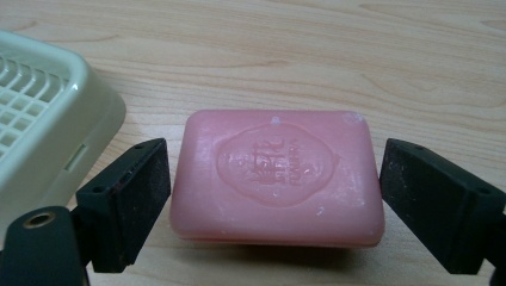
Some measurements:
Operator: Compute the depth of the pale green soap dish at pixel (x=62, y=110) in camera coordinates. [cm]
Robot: I'd say 10.8cm.
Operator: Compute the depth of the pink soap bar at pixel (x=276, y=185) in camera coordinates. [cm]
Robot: I'd say 7.9cm.
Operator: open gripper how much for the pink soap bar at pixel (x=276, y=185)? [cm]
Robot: That'd be about 6.3cm.
